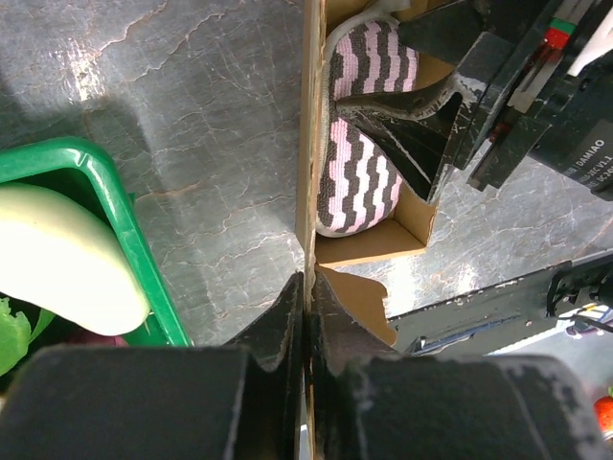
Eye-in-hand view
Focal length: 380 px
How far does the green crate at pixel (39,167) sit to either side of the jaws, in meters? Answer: Left by 0.119 m
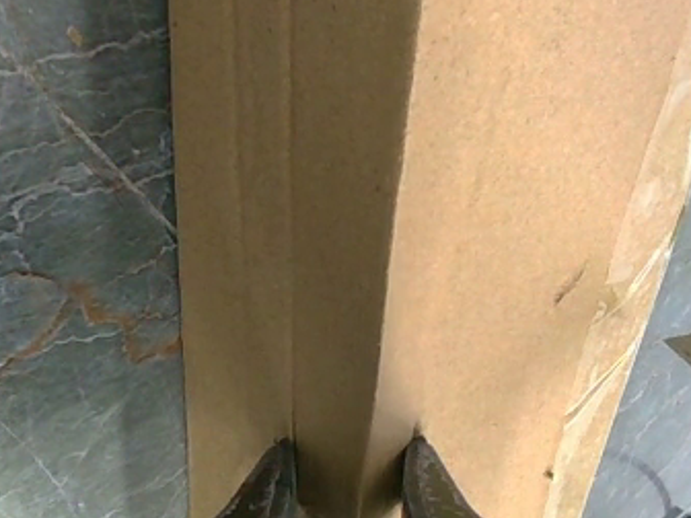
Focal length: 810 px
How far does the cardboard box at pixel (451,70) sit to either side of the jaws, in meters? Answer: Right by 0.013 m
